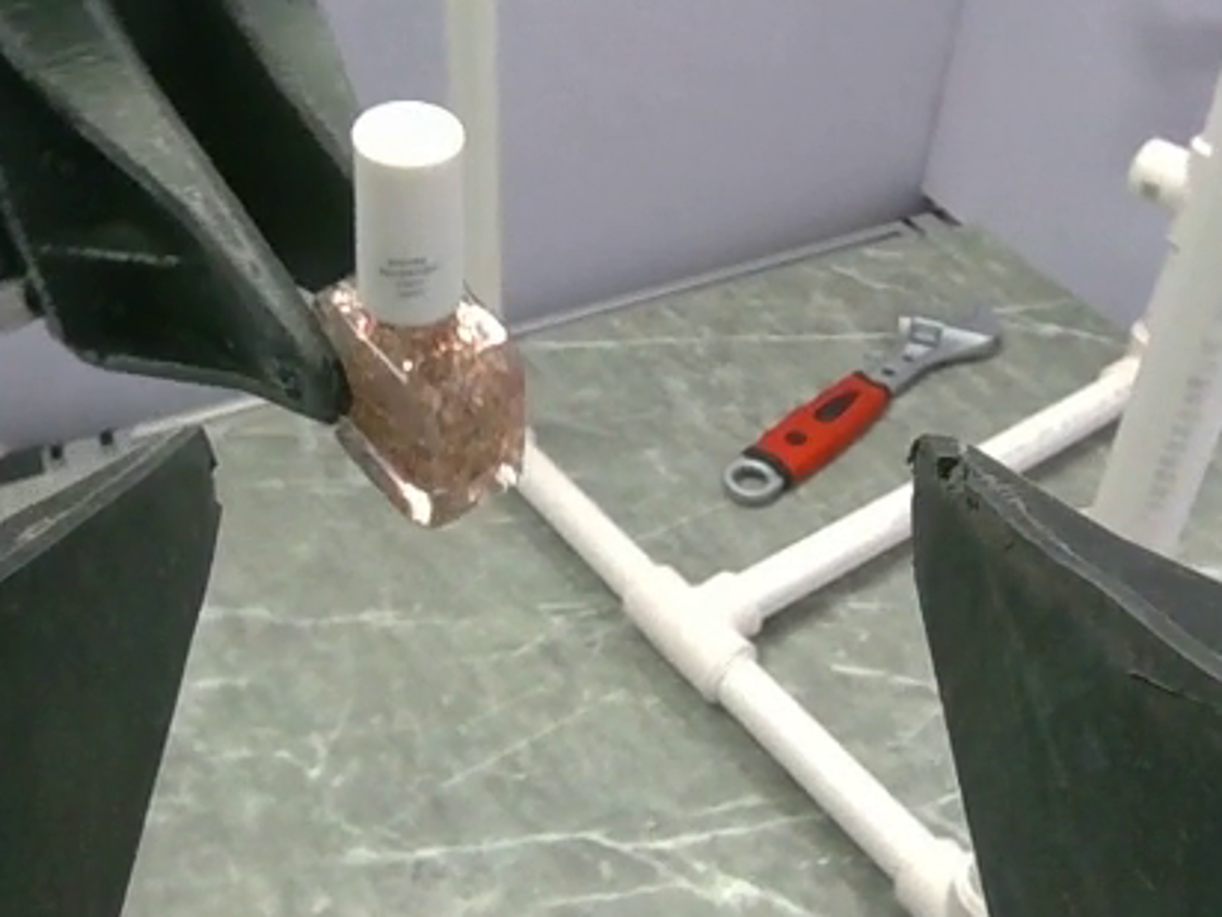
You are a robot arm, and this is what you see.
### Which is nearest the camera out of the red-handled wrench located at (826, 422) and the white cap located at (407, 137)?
white cap

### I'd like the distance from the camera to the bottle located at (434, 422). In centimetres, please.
19.7

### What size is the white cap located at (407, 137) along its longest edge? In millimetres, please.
33

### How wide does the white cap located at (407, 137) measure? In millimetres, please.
15

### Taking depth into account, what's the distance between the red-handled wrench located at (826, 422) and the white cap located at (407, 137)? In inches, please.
24.1

